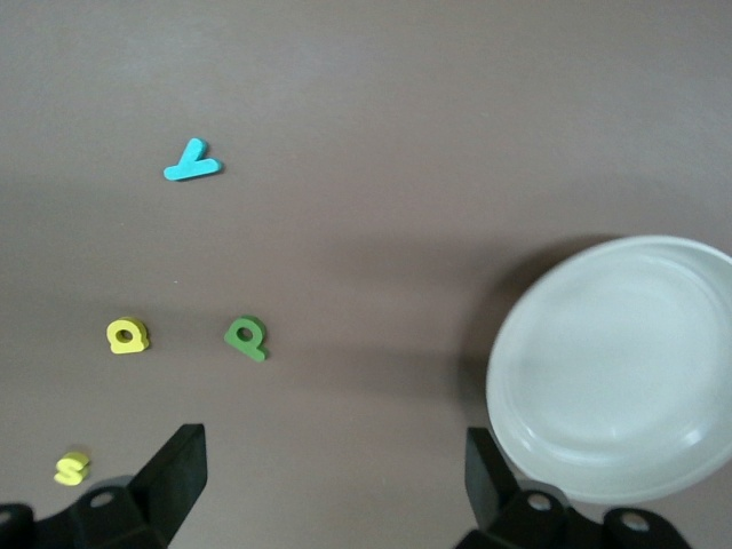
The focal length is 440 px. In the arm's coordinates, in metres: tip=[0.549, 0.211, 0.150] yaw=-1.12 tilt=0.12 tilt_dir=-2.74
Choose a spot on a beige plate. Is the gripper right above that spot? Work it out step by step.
Beige plate: pixel (618, 365)
Where the gripper would land: (352, 309)
Error right in the picture: about 0.192 m
Error up in the picture: about -0.044 m
Picture right, in the arm's axes = (cos(yaw), sin(yaw)) = (cos(-1.12), sin(-1.12)) = (0.436, -0.900)
Picture up, in the arm's axes = (-sin(yaw), cos(yaw)) = (0.900, 0.436)
Move = error right * picture right + error up * picture up = 0.192 * (0.436, -0.900) + (-0.044) * (0.900, 0.436) = (0.044, -0.192) m
New position = tip + move = (0.549, 0.211) + (0.044, -0.192) = (0.593, 0.019) m
Distance to move = sqrt(0.044^2 + (-0.192)^2) = 0.197 m
Lined up (within 0.02 m)? 0.197 >= 0.02, so no
